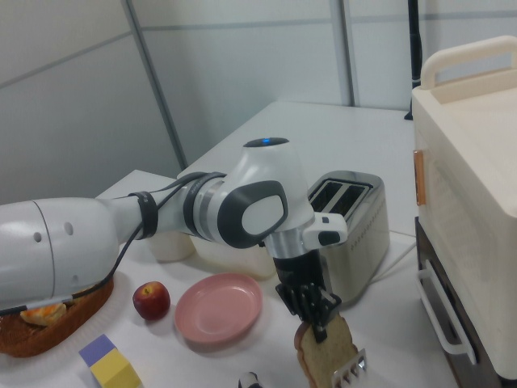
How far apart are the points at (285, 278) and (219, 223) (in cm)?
17.9
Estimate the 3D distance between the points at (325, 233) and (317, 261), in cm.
5.8
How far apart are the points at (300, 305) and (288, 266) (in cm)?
10.6
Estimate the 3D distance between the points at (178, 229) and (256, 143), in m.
0.173
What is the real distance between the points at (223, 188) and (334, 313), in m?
0.285
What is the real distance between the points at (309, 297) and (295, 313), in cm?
6.6
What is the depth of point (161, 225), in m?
0.707
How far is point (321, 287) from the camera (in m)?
0.776
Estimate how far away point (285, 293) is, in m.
0.836
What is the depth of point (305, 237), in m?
0.726
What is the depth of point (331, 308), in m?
0.757
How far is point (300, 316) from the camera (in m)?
0.827
